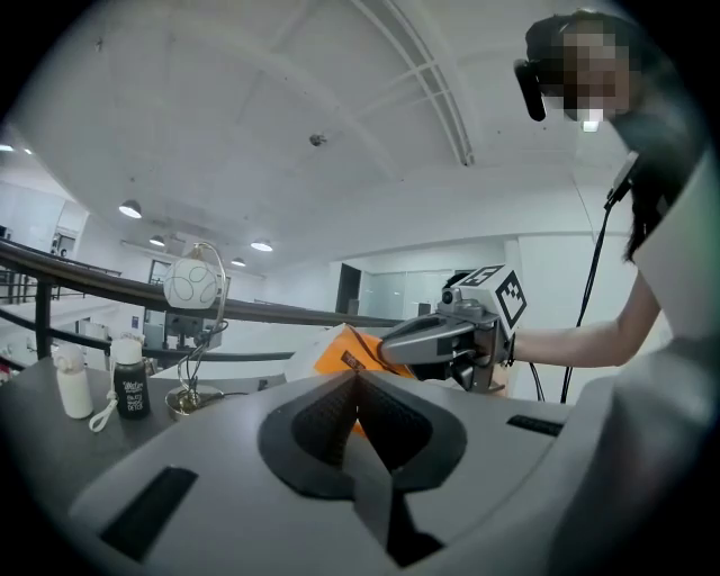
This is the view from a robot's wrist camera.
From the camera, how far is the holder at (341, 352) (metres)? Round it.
0.15 metres
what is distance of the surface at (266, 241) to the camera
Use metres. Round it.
3.60 metres
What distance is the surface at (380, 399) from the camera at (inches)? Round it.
3 inches
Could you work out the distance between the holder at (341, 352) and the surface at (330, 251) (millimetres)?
3538 millimetres
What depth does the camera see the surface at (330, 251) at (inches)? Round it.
139 inches
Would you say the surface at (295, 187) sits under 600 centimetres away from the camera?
Yes
